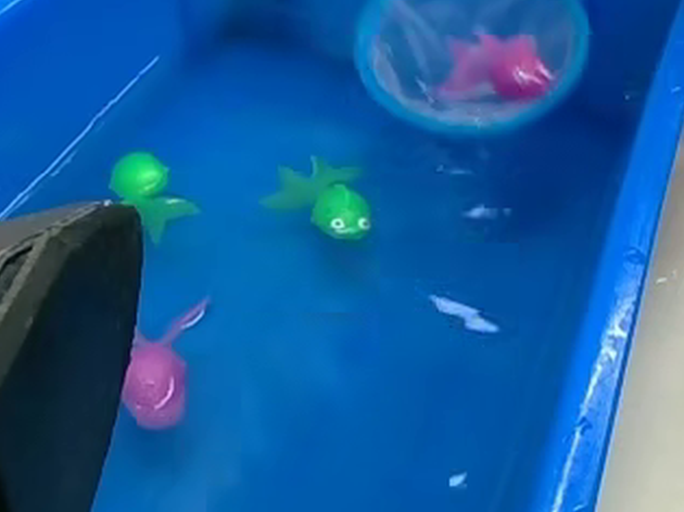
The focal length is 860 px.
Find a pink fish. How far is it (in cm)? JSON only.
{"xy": [507, 66], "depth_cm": 27.2}
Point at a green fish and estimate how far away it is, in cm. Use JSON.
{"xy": [339, 207], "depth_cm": 26.2}
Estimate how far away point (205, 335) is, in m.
0.24
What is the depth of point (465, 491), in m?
0.21
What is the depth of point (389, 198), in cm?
27.5
